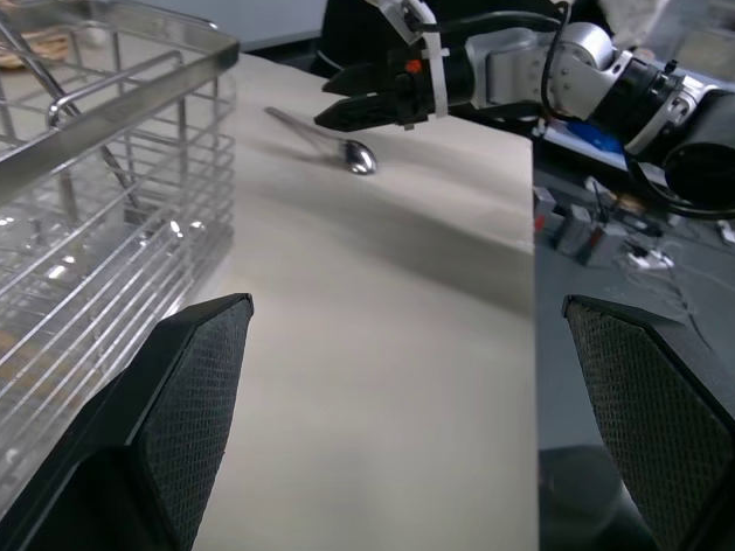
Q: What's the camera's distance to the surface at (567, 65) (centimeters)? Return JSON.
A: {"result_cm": 35}
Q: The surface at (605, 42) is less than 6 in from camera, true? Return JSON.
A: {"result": false}
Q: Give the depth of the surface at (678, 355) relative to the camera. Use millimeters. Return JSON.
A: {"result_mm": 68}
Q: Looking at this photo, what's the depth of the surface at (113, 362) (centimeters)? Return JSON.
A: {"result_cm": 19}
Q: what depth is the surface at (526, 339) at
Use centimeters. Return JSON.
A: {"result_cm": 31}
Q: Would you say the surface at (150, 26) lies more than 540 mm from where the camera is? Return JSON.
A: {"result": false}
